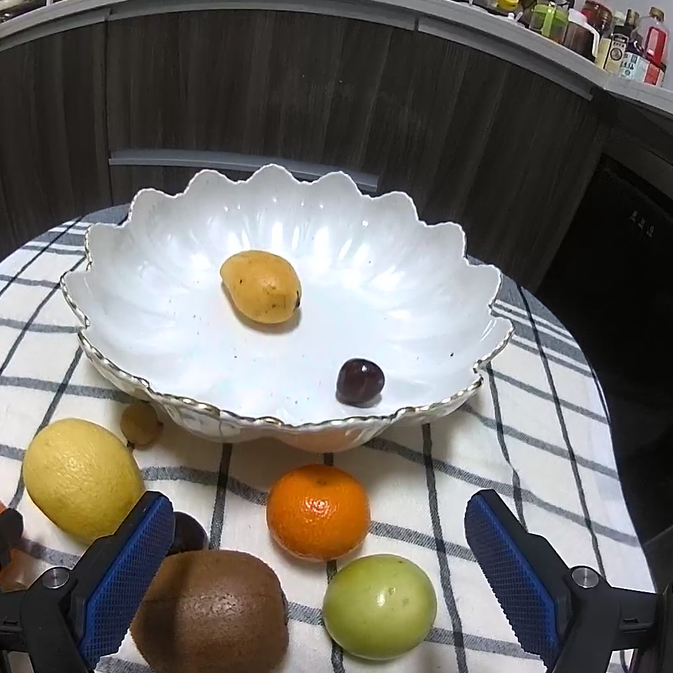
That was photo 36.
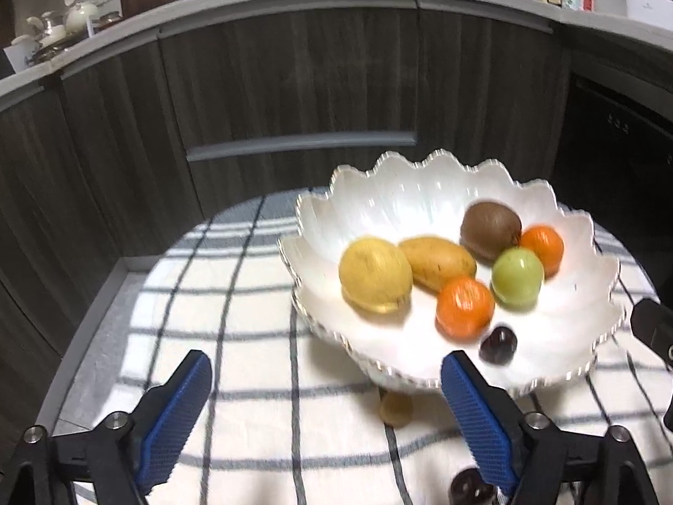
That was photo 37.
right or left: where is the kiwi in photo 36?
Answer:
left
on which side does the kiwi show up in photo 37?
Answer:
right
